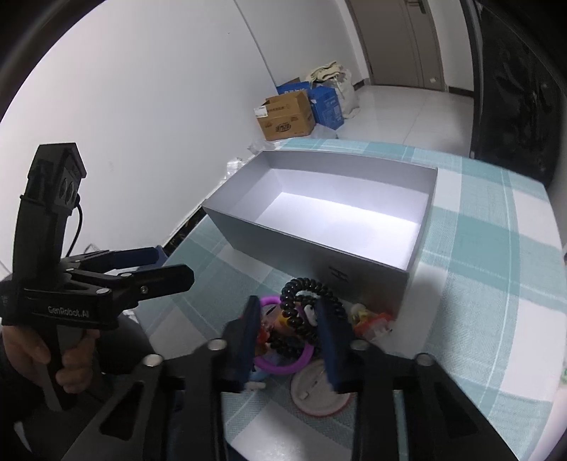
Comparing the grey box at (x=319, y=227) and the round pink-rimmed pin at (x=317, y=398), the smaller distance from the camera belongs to the round pink-rimmed pin.
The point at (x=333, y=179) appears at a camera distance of 8 inches.
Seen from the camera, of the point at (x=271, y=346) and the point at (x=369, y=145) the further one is the point at (x=369, y=145).
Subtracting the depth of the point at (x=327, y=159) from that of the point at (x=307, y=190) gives 2 inches.
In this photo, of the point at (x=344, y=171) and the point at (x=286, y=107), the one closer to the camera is the point at (x=344, y=171).
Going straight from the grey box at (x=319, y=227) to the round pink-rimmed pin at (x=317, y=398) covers 6 inches.
